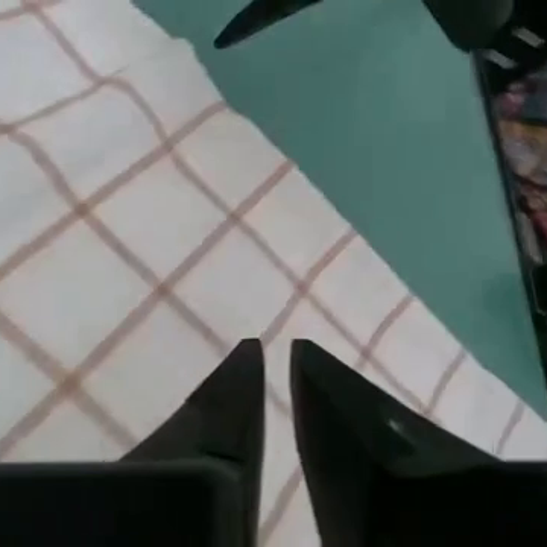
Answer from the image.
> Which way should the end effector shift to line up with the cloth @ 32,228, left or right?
Left.
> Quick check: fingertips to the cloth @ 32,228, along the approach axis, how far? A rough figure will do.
12 cm.
